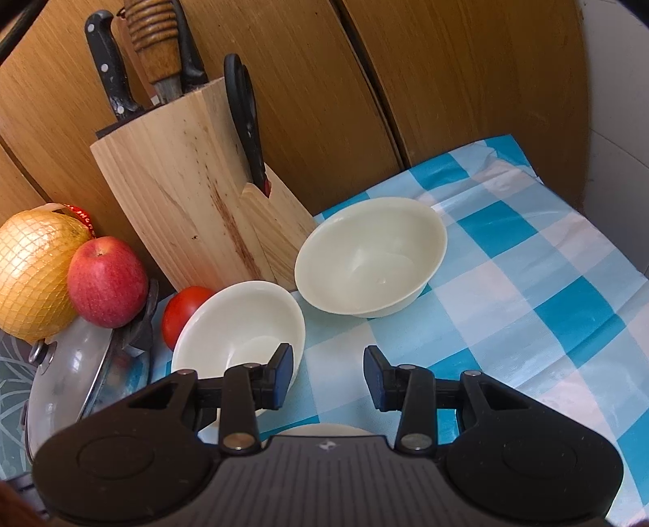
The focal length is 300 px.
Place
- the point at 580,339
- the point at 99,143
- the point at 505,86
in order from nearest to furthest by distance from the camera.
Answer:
the point at 580,339
the point at 99,143
the point at 505,86

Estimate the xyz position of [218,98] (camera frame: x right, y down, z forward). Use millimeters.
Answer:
(-76, -129, 175)

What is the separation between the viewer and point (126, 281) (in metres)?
0.218

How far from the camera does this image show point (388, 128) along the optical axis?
0.977 feet

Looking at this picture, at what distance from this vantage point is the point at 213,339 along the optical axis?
0.237m

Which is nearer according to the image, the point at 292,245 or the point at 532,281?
the point at 532,281

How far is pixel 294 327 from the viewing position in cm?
20.6

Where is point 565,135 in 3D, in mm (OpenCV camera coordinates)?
(374, -230, 322)

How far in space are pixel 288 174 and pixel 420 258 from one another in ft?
0.557

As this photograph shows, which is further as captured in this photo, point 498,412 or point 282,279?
point 282,279

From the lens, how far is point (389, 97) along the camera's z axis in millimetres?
265

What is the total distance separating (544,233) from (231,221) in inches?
10.29

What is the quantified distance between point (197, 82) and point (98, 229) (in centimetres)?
23.1

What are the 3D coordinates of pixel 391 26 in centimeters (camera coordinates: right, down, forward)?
(6.2, -24.6, 21.0)

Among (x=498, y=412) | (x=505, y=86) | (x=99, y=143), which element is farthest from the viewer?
(x=505, y=86)

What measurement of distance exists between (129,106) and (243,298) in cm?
19.0

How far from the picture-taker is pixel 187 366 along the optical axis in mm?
217

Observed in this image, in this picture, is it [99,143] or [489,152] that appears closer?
[99,143]

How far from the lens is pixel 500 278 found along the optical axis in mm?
203

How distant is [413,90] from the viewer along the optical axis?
0.861 ft

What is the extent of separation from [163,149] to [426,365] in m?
0.236

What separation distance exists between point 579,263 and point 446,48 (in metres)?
0.248

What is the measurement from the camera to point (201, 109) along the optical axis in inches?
6.36
